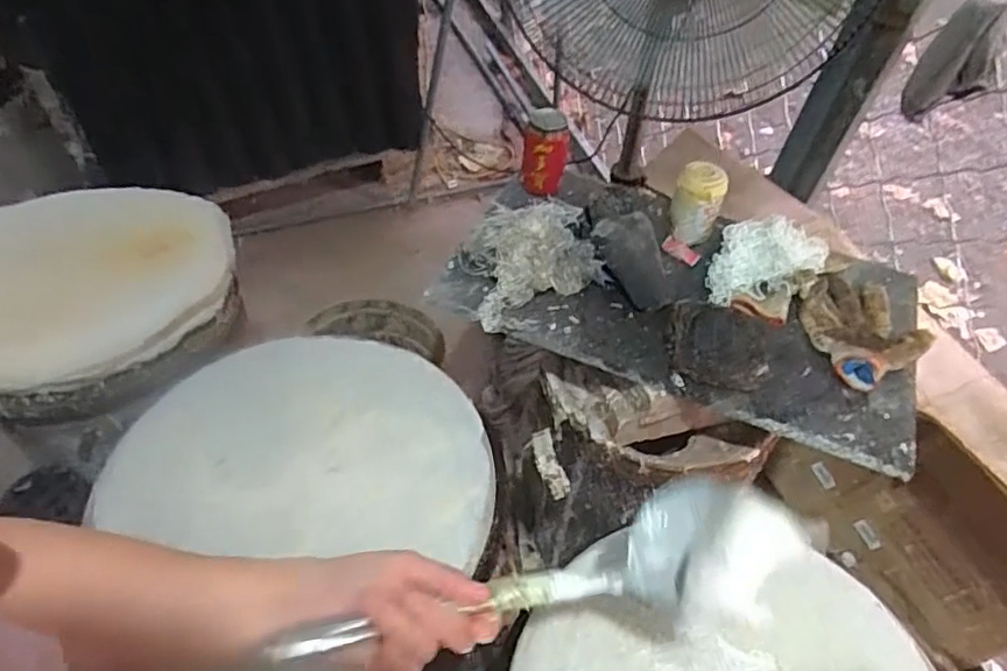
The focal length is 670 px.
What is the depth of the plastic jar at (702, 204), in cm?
91.9
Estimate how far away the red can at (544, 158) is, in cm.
97.2
